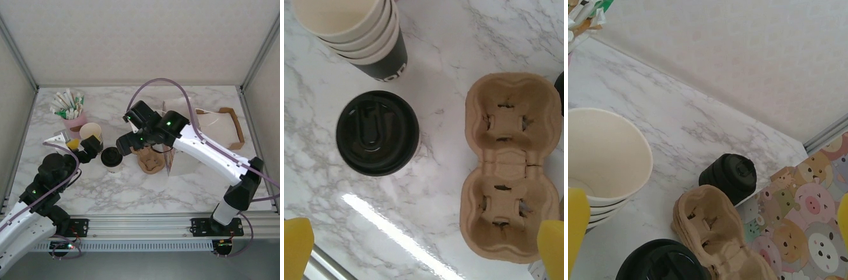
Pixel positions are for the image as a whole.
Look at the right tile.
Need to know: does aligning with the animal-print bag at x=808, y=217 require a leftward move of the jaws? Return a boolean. false
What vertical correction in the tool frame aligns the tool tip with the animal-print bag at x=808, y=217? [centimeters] down 22.8 cm
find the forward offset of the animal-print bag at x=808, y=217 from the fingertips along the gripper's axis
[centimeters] 18.9 cm
